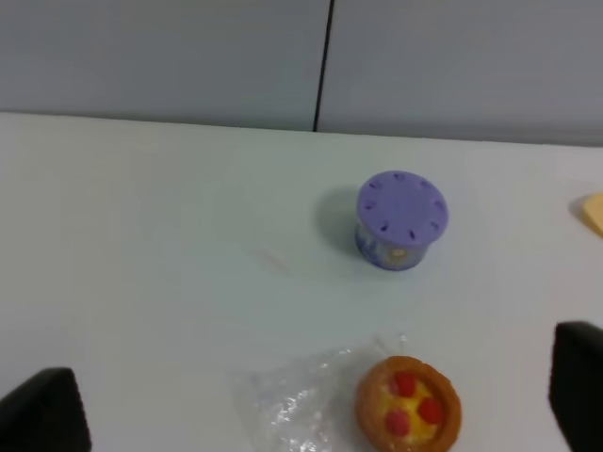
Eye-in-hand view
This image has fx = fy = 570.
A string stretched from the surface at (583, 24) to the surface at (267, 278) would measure 36.7 centimeters.
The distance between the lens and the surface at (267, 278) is 48.5 centimeters.
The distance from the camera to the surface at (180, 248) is 49.2 centimeters.
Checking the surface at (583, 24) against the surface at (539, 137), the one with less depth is the surface at (583, 24).
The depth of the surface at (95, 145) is 55.0 centimeters.
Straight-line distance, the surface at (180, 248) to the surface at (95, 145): 14.5 centimeters.
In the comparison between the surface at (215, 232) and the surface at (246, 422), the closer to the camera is the surface at (246, 422).
